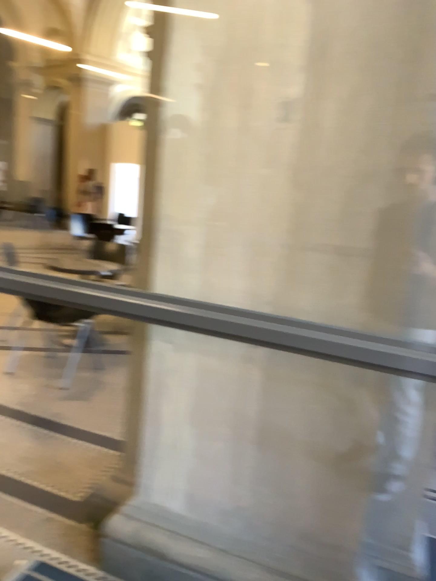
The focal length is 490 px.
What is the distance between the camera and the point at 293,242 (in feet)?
5.03

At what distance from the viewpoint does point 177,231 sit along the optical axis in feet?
5.48

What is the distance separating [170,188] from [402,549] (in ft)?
4.91

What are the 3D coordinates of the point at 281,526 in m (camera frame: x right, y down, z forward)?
(0.22, 0.82, 1.69)

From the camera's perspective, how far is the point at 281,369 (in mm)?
1604

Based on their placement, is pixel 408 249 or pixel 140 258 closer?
pixel 408 249

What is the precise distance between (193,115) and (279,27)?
366mm

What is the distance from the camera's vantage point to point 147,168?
72.3 inches

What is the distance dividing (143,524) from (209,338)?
0.78m

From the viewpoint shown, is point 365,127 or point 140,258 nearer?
point 365,127

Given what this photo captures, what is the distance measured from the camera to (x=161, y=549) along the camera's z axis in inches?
70.1

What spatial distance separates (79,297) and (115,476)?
110 centimetres

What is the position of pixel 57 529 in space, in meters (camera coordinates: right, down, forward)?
(-0.69, 1.02, 2.08)

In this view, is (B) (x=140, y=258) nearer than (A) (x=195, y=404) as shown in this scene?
No

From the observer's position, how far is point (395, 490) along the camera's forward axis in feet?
5.60

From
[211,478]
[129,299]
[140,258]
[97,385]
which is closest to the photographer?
[129,299]

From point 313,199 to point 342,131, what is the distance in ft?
0.69

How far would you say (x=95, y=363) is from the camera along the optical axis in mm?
3898

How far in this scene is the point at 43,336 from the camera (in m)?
4.18

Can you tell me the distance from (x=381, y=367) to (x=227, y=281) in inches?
26.1

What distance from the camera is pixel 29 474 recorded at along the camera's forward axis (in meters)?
2.44

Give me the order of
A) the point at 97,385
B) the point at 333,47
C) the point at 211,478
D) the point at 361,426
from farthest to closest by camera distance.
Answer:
the point at 97,385 → the point at 211,478 → the point at 361,426 → the point at 333,47

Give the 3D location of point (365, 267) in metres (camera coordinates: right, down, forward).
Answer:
(0.44, -0.06, 1.46)
